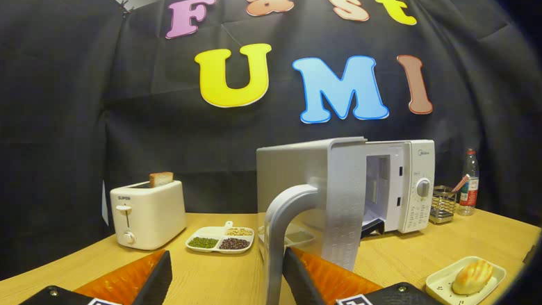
Query: Next: point x=335, y=198 or point x=211, y=159, which is closer to the camera?
Result: Point x=335, y=198, it seems.
Query: Who is nearer to the camera, point x=217, y=95 or point x=415, y=183?
Result: That's point x=415, y=183.
Query: Check whether the distance from the camera to point x=343, y=180 is below 0.34 meters. (Y/N)
Result: Y
Query: How far apart are point x=343, y=180 and point x=211, y=159 in real space, point to point? A rough figure will do.
Result: It's about 0.73 meters.
Query: i need the depth for point x=404, y=148
A rough figure will do.
Result: I'd say 0.45 meters.
Query: What's the camera's distance to point x=333, y=7? A rough figure will do.
Result: It's about 0.85 meters away.
Query: How far from point x=415, y=183 is point x=217, y=95? A rough figure will do.
Result: Approximately 0.74 meters.
